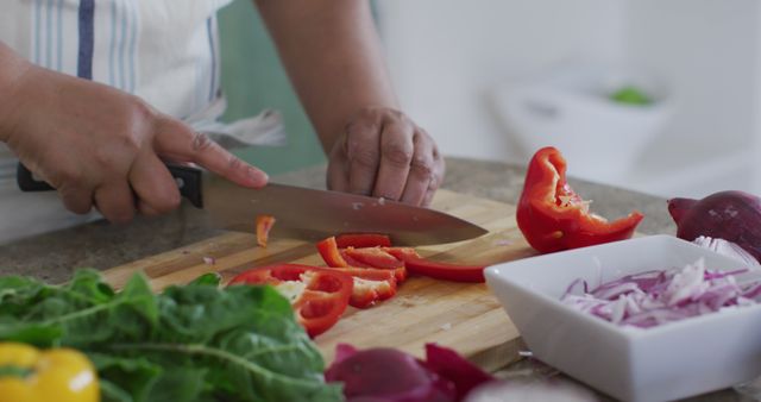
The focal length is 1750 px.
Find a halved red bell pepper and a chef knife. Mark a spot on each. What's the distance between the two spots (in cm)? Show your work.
Halved red bell pepper: at (563, 209), depth ~ 116.5 cm
Chef knife: at (302, 209), depth ~ 121.1 cm
Offset across the image ~ 17.5 cm
Depth offset = 121.1 - 116.5 = 4.6 cm
Straight-line distance = sqrt(offset across the image**2 + depth offset**2) = sqrt(17.5**2 + 4.6**2) = 18.1 cm
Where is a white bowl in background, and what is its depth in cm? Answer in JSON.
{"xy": [584, 117], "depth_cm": 230.4}
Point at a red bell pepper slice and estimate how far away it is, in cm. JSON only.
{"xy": [312, 294], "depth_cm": 106.4}
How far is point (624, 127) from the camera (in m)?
2.349
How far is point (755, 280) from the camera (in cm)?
99.6
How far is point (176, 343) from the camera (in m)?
0.909
